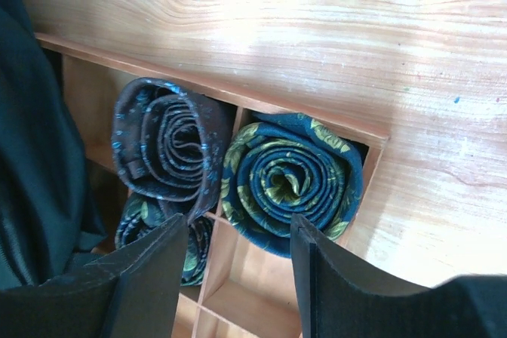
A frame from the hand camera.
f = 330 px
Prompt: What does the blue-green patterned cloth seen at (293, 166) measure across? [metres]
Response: The blue-green patterned cloth seen at (293, 166): about 0.086m.

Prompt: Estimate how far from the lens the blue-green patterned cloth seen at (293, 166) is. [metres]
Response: Close to 0.215m.

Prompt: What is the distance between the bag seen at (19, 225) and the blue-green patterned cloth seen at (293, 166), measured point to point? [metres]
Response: My estimate is 0.176m.

